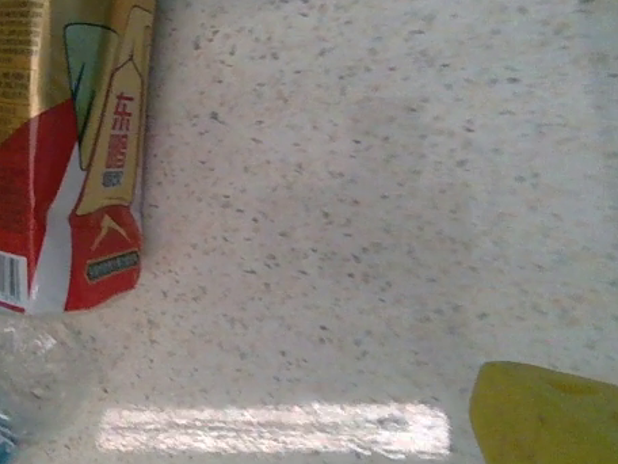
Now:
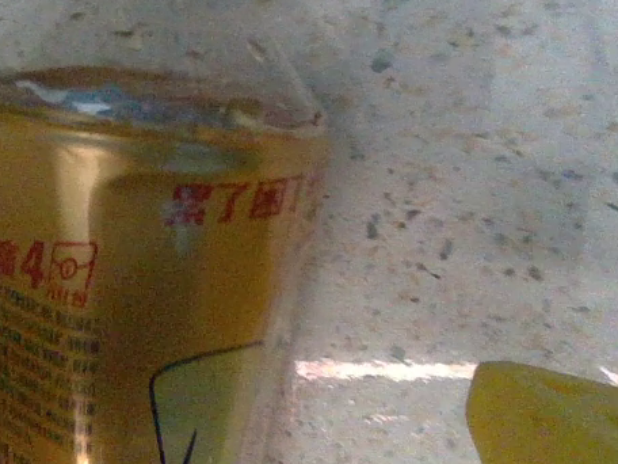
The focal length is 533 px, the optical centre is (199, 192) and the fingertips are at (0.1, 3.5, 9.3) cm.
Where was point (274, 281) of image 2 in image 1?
[122, 4]
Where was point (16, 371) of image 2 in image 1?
[6, 29]
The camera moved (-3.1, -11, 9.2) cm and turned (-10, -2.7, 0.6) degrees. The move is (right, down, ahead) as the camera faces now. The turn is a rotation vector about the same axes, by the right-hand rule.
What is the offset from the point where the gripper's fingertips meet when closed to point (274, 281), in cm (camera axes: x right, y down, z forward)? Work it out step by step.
Match in image 1: (122, 4)
Lens distortion: small
Without the rotation = (122, 4) rotated by (10, 2.7, -0.6) degrees = (140, -106)
Parallax in y = -106 - 281 = -387 px
Pixels from centre = -106 - 192 = -298 px
Depth = (focal length * move down - pixels from centre * move ahead) / parallax = (533 * (-11) - (-298) * 9.2) / (-387) = (-5863 - (-2741.6)) / (-387) = -3121.4 / (-387) = 8.1 cm
Right of the camera = (x - centre x) * depth / focal length = (274 - 199) * 8.1 / 533 = 1.1 cm
Down from the camera = (y - centre y) * depth / focal length = (281 - 192) * 8.1 / 533 = 1.4 cm
From the fingertips = (right, down, depth) - fingertips = (1.1, 1.4, 8.1) - (0.1, 3.5, 9.3) = (1.0, -2.1, -1.2) cm
Would the fingertips close on that exact spot? no
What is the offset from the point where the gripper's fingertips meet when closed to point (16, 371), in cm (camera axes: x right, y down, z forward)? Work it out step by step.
Match in image 1: (6, 29)
Lens distortion: small
Without the rotation = (6, 29) rotated by (10, 2.7, -0.6) degrees = (19, -74)
Parallax in y = -74 - 371 = -445 px
Pixels from centre = -74 - 192 = -266 px
Depth = (focal length * move down - pixels from centre * move ahead) / parallax = (533 * (-11) - (-266) * 9.2) / (-445) = (-5863 - (-2447.2)) / (-445) = -3415.8 / (-445) = 7.7 cm
Right of the camera = (x - centre x) * depth / focal length = (16 - 199) * 7.7 / 533 = -2.6 cm
Down from the camera = (y - centre y) * depth / focal length = (371 - 192) * 7.7 / 533 = 2.6 cm
From the fingertips = (right, down, depth) - fingertips = (-2.6, 2.6, 7.7) - (0.1, 3.5, 9.3) = (-2.7, -0.9, -1.6) cm
Would the fingertips close on that exact spot? maybe
